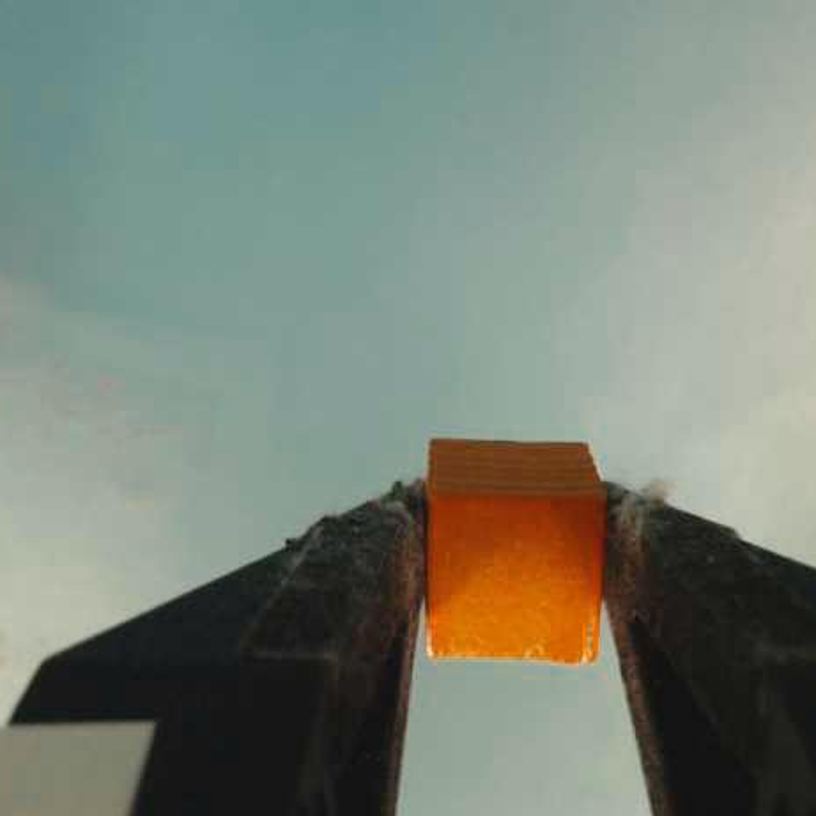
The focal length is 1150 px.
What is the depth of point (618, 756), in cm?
42.5
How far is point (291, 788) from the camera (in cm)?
7.9
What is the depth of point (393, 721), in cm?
12.7
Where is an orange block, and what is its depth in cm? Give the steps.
Position in the image: (514, 567)
Edges: (511, 659), (518, 443)
Span in pixels = sqrt((518 - 511)^2 + (659 - 443)^2) = 216 px
Physical span ≈ 2.9 cm
Distance = focal length * physical span / span in pixels = 1150 * 2.9 / 216 = 15.4 cm
